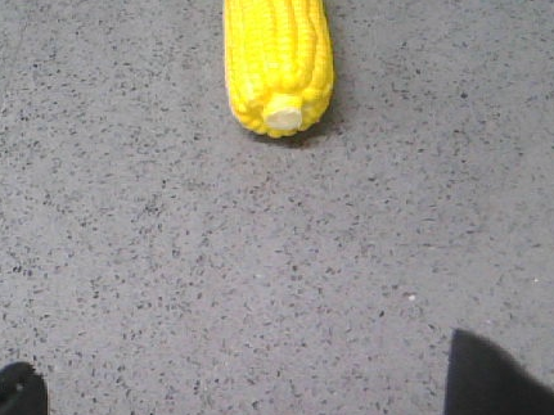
Q: Report the depth value at the point at (x=409, y=310). Answer in cm. Tell me briefly.
A: Around 26.7 centimetres.
Q: What is the distance between the point at (x=435, y=150) and the point at (x=409, y=310), measured point to point (cm)? Tell me briefly.
A: Just about 8.7 centimetres.
Q: how far away is the point at (x=107, y=30) from the point at (x=149, y=194)
Answer in cm. Tell me briefly.
A: That's roughly 11.6 centimetres.
